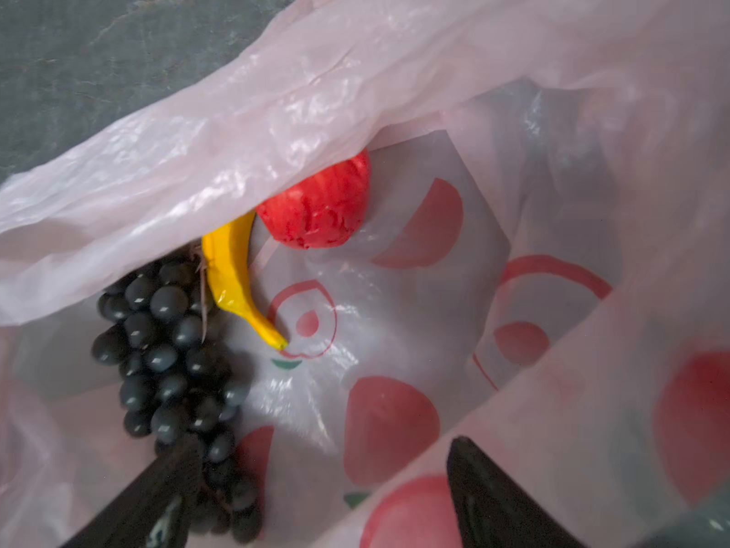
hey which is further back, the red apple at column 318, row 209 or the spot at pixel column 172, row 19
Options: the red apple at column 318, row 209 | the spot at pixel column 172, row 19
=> the spot at pixel column 172, row 19
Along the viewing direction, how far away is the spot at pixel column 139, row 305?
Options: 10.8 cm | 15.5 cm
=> 15.5 cm
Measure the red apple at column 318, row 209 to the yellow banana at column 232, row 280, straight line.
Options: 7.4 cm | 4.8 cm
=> 7.4 cm
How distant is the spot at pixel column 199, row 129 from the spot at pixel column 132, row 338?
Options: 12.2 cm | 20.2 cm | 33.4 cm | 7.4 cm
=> 12.2 cm
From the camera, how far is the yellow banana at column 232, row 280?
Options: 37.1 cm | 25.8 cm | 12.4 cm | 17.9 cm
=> 17.9 cm
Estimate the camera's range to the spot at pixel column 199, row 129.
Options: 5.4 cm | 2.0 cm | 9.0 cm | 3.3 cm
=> 9.0 cm
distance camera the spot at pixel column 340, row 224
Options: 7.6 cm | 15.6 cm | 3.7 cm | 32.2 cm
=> 15.6 cm
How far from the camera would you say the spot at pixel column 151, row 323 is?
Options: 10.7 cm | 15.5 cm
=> 15.5 cm
